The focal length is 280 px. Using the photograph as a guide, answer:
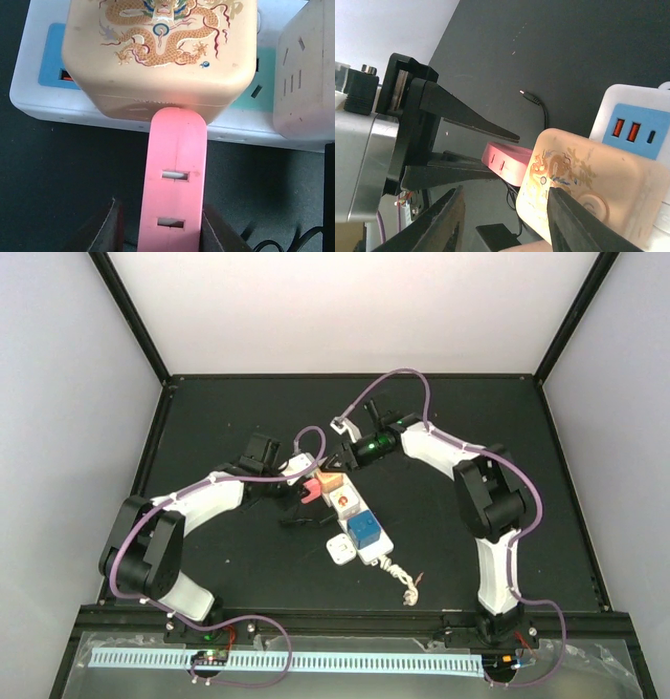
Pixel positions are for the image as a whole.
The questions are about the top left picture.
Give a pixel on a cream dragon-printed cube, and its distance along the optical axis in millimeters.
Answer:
(163, 28), 78 millimeters

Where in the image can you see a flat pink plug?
(173, 198)

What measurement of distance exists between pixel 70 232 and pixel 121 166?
1.76 inches

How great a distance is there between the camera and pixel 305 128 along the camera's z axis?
0.109m

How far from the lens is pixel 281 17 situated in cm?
14.6

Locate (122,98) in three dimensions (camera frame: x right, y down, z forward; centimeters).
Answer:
(-1.5, -0.9, 9.1)

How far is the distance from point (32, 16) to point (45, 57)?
0.080 ft

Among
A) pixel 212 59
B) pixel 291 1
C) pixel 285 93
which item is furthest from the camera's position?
pixel 291 1

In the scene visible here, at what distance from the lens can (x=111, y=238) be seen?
0.271 ft

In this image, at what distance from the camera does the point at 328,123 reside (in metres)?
0.095

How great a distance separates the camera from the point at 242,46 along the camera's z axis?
0.258 ft

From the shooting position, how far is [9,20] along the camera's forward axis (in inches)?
6.59

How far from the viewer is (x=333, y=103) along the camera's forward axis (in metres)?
0.088

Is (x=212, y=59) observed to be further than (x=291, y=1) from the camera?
No

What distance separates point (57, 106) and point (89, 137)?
0.032 metres

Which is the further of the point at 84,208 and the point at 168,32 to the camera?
the point at 84,208

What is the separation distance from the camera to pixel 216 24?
0.079m

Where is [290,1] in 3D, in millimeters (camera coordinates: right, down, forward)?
(65, -66, 148)
